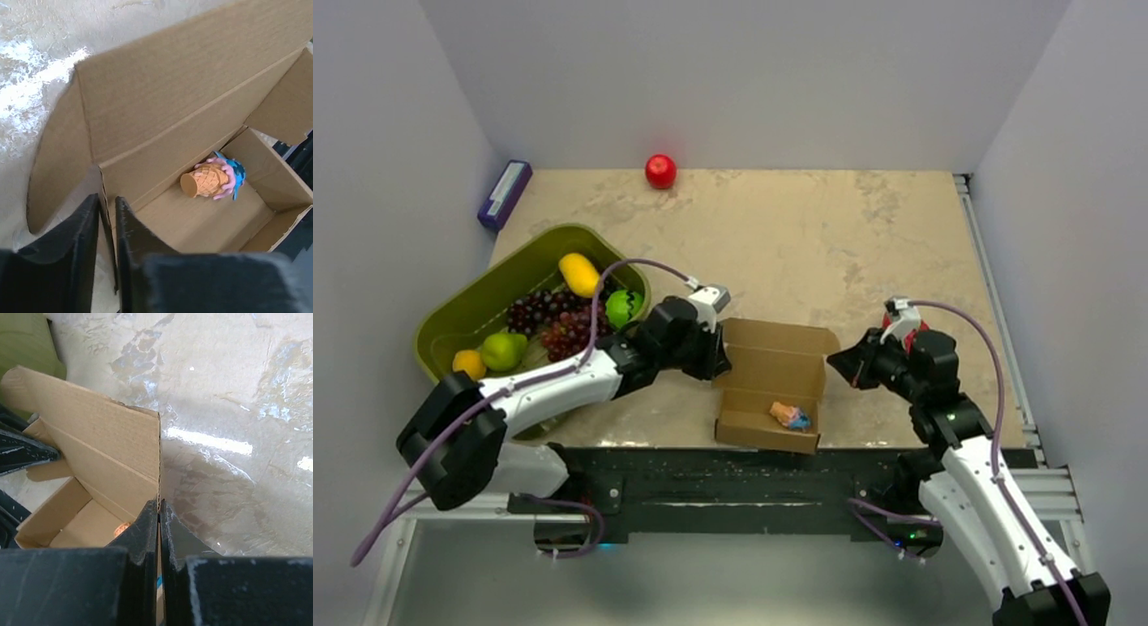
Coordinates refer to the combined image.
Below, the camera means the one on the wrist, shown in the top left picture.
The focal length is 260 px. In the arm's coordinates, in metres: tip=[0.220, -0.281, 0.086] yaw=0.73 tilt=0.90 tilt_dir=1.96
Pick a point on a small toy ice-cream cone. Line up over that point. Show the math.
Small toy ice-cream cone: at (209, 180)
Where the gripper would land: (74, 185)
Offset right in the picture: about 0.113 m
Offset up in the picture: about 0.005 m
Picture right, in the arm's axes = (cos(yaw), sin(yaw)) = (cos(0.73), sin(0.73)) = (0.745, 0.667)
Picture up, in the arm's axes = (-sin(yaw), cos(yaw)) = (-0.667, 0.745)
Move = offset right * picture right + offset up * picture up = 0.113 * (0.745, 0.667) + 0.005 * (-0.667, 0.745) = (0.081, 0.079) m
Goal = tip + move = (0.220, -0.281) + (0.081, 0.079) = (0.301, -0.202) m
Length of the move = sqrt(0.081^2 + 0.079^2) = 0.113 m
Lined up already (within 0.02 m)? 0.113 >= 0.02, so no
